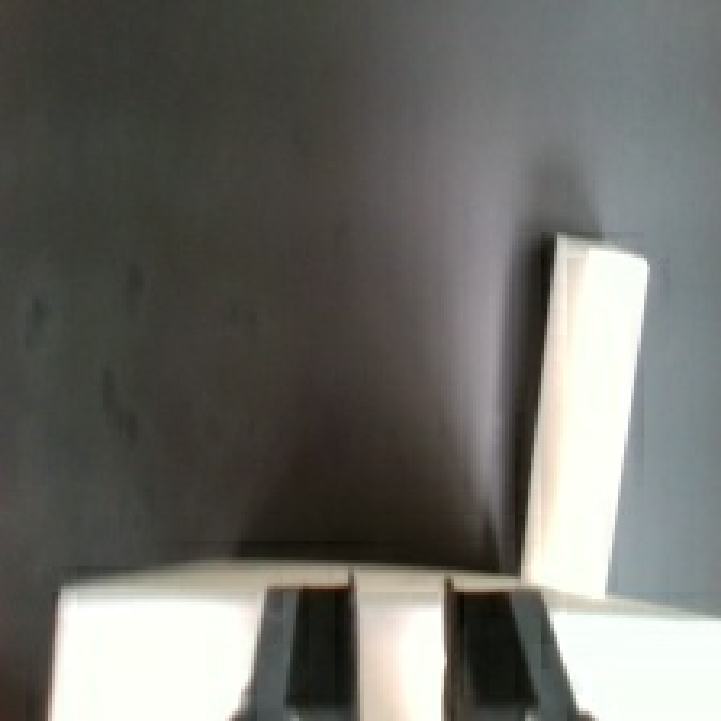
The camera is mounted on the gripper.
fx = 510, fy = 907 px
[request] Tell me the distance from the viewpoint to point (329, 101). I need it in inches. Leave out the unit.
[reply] 7.7
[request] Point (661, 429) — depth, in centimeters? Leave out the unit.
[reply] 21.6
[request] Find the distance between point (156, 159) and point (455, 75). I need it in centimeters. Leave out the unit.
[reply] 11.6
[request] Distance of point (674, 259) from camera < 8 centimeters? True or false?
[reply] False.
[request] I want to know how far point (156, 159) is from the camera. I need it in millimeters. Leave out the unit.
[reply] 196
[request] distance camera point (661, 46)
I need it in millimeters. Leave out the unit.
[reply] 196
